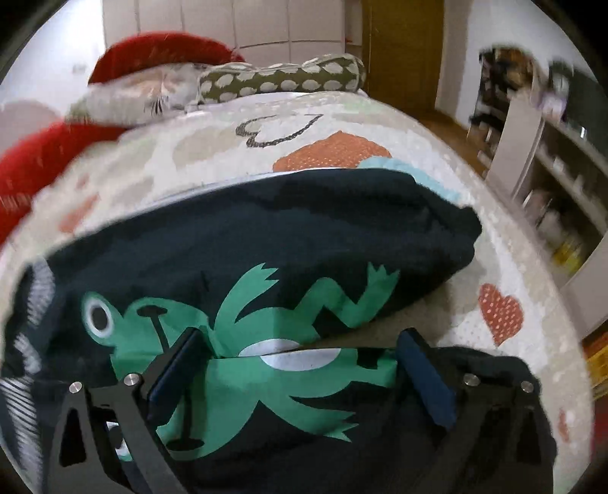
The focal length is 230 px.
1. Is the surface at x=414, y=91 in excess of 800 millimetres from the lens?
Yes.
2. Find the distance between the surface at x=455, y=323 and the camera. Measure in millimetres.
About 106 millimetres.
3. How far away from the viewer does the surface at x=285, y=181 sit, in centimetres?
About 15.7 centimetres.
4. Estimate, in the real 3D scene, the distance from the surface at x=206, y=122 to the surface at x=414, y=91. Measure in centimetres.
About 270.9 centimetres.
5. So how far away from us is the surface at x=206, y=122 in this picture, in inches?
About 13.2 inches.
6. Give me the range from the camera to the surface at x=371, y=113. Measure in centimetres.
About 31.2 centimetres.
